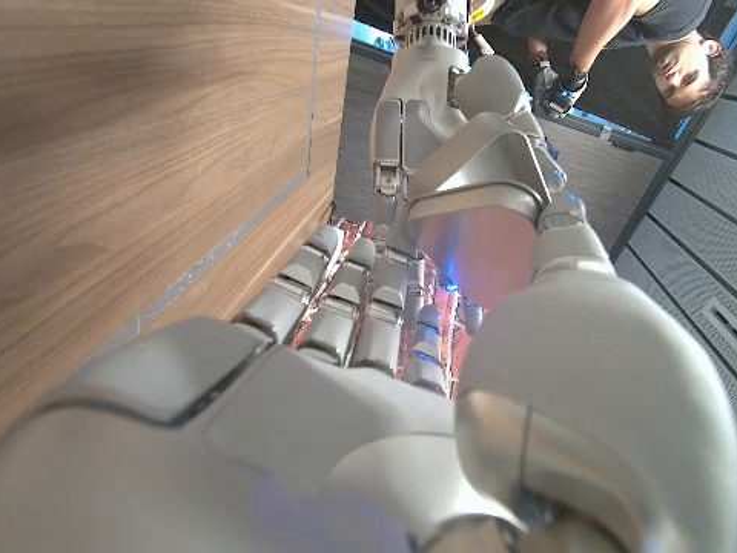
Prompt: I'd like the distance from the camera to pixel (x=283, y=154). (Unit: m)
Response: 0.572 metres.

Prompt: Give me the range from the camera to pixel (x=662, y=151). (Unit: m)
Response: Pixel (x=662, y=151) sits about 1.583 metres away.

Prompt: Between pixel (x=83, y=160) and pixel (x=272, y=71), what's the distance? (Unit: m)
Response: Looks like 0.285 metres.

